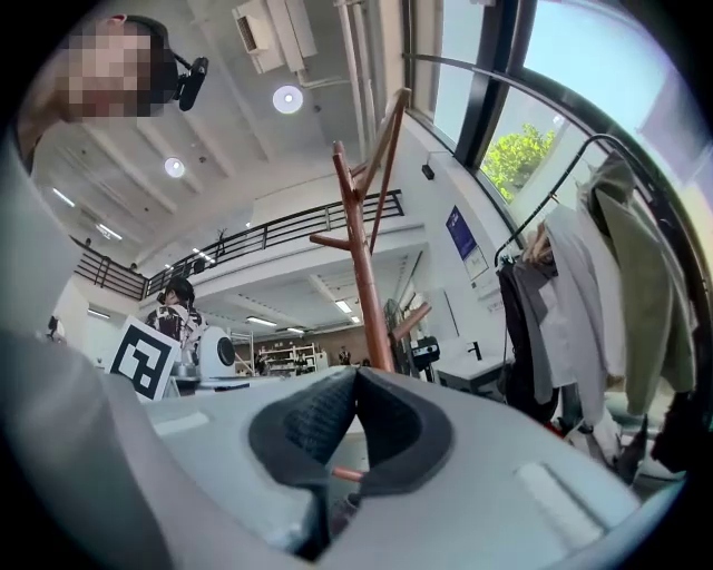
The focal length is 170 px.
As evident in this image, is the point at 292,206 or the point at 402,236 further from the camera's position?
the point at 292,206

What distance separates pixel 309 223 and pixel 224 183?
359.1cm

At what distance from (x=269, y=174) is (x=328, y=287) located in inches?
128.76

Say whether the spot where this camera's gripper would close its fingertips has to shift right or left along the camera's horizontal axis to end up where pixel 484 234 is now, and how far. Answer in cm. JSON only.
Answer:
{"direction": "right", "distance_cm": 96.6}

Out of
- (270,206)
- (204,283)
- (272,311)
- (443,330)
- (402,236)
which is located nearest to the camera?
(443,330)

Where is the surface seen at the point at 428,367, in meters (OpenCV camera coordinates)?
(0.447, 0.518, 0.960)

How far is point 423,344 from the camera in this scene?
956 millimetres

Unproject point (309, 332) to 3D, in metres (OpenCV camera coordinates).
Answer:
(-1.476, 1.401, 4.916)

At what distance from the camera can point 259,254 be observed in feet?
8.116

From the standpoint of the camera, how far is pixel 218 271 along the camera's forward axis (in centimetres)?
251.6

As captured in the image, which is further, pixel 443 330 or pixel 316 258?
pixel 316 258

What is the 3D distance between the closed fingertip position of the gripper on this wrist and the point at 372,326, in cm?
12.7

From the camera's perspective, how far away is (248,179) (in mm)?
3542

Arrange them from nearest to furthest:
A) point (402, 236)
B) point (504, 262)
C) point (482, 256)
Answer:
point (504, 262) → point (482, 256) → point (402, 236)

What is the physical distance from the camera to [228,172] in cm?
338.5

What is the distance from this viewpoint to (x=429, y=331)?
2.002 m

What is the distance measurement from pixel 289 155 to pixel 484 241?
4746 mm

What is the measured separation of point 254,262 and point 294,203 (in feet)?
5.183

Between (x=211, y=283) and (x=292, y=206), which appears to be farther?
(x=292, y=206)

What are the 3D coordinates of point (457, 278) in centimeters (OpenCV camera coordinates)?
(105.6, -7.9, 163.3)

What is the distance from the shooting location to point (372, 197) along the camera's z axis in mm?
2816

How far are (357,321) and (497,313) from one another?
3848mm

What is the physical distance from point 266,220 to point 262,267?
1322 mm

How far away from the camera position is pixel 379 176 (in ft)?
10.240

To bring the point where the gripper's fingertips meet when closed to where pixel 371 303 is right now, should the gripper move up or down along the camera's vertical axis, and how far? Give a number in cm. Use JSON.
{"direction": "up", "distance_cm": 2.8}

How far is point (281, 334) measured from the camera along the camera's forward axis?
4811mm

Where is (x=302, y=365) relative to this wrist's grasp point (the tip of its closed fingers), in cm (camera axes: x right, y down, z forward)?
(-164.5, 232.5, 452.8)
